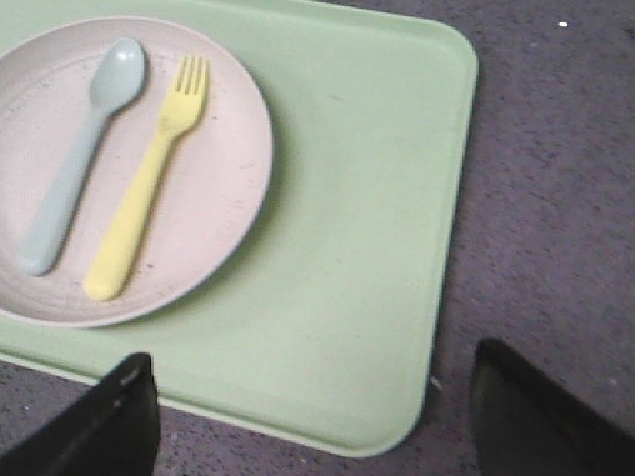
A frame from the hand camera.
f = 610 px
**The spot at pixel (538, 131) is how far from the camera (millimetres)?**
372 mm.

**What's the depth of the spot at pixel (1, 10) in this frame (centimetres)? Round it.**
42 cm.

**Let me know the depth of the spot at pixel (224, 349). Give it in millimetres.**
326 mm.

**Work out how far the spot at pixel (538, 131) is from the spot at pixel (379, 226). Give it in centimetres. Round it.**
12 cm.

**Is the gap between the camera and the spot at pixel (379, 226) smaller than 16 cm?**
No.

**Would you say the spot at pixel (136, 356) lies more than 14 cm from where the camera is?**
No.

